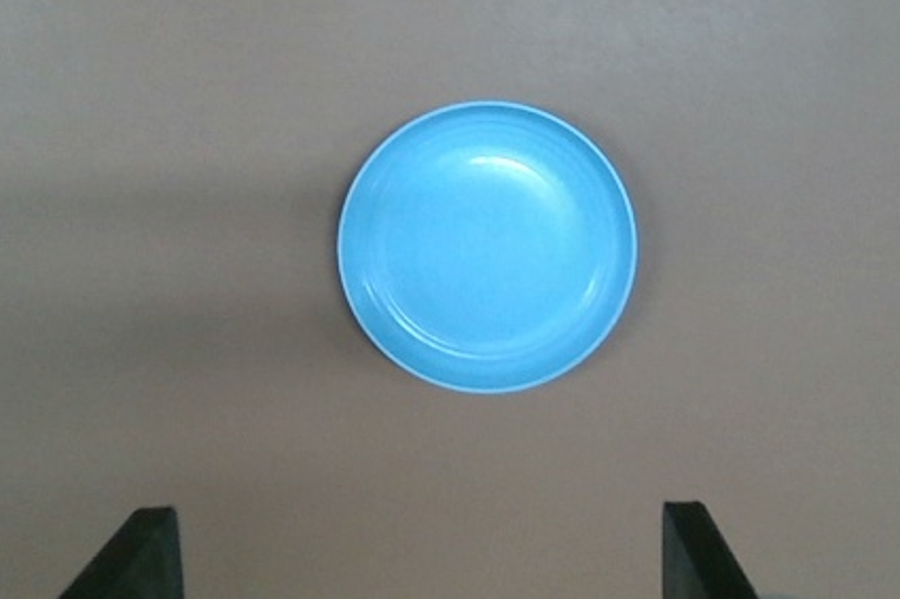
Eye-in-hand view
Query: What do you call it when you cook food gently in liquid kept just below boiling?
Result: Simmering
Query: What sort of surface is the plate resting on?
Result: It is resting on a plain, flat, greyish-brown surface.
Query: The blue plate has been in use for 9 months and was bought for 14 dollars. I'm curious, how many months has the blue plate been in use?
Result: The blue plate has been in use for 9 months.
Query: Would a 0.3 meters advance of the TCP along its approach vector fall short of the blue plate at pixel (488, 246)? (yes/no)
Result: Yes.
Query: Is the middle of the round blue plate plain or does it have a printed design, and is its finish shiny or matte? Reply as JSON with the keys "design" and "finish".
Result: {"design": "plain", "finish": "shiny"}
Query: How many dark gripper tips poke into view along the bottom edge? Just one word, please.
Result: Two
